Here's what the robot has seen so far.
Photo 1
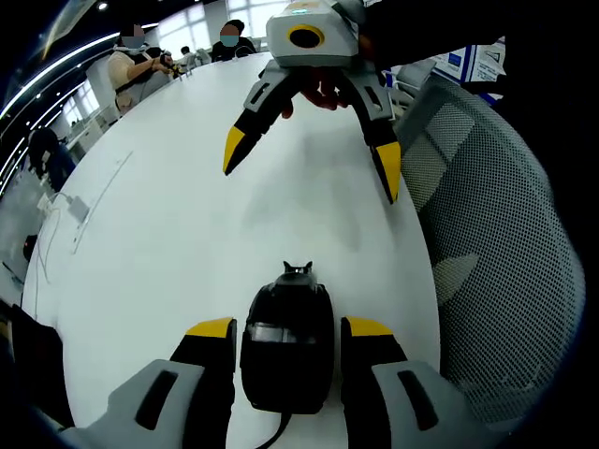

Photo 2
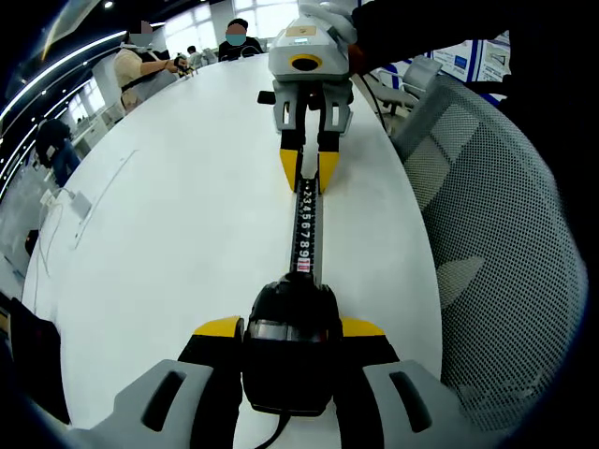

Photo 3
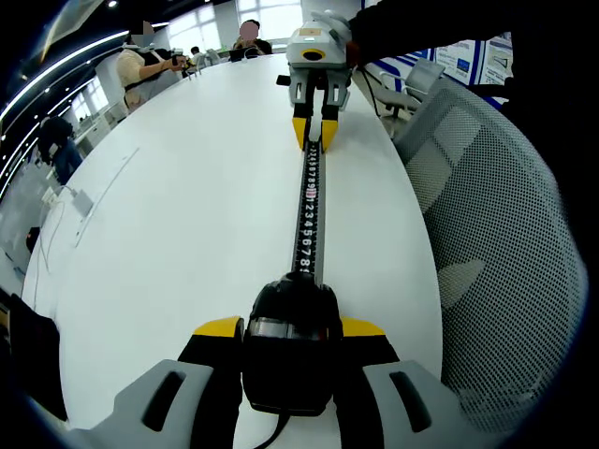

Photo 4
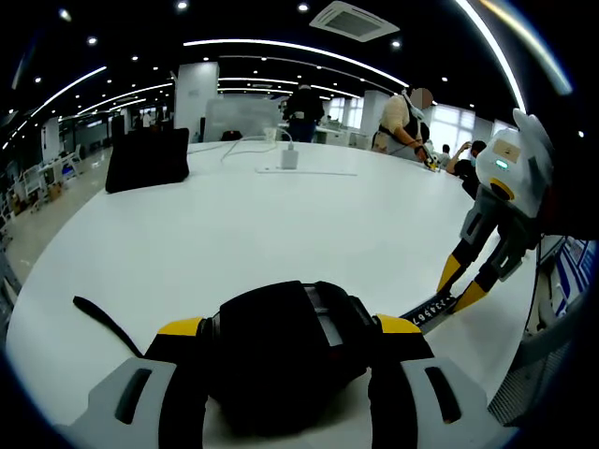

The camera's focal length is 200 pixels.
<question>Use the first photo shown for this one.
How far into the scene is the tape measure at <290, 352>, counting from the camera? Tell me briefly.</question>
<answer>Looks like 71 mm.</answer>
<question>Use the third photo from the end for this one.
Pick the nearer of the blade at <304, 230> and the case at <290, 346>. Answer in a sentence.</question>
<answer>That would be the case.</answer>
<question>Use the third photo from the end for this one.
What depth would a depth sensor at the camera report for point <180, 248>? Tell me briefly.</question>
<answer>About 197 mm from the camera.</answer>
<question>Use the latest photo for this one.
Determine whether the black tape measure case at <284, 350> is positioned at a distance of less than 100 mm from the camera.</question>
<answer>yes</answer>
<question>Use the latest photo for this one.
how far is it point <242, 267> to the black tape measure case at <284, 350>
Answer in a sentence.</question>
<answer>I get 151 mm.</answer>
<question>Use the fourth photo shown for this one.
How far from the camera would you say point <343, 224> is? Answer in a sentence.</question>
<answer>It's 302 mm away.</answer>
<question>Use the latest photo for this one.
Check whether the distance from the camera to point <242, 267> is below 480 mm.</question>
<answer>yes</answer>
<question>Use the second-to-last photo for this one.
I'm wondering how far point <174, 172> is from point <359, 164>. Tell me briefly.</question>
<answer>Estimated: 294 mm.</answer>
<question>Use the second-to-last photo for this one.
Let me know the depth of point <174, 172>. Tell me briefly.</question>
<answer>280 mm, roughly.</answer>
